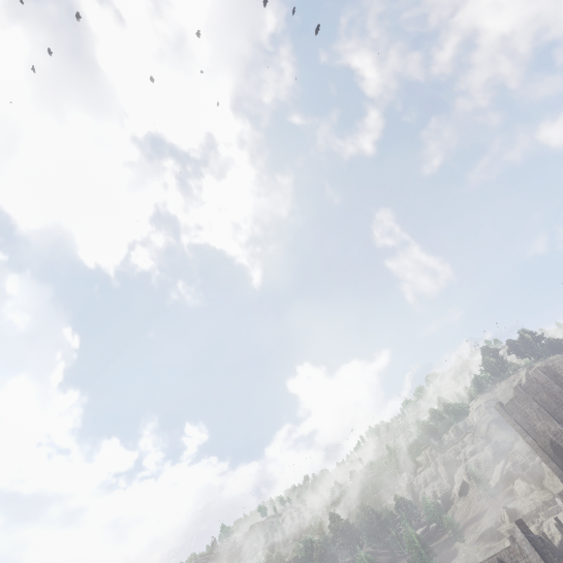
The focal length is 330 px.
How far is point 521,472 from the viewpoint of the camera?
2960 inches

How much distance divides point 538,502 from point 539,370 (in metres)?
36.2

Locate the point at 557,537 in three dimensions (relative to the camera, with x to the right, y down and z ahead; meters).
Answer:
(44.26, 41.39, 49.84)

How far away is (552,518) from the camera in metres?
52.0

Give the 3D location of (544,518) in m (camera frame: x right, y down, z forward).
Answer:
(45.94, 41.56, 54.39)

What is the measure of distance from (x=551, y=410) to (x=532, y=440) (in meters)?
5.77

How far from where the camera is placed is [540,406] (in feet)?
155

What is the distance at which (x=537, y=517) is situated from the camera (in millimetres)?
60638

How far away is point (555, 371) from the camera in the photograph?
46064 mm

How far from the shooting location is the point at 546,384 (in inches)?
1835

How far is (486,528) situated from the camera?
227ft

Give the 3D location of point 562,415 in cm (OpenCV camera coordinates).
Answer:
(4012, 1946, 4514)

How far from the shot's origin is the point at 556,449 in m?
46.1

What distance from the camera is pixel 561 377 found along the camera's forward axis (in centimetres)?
4536
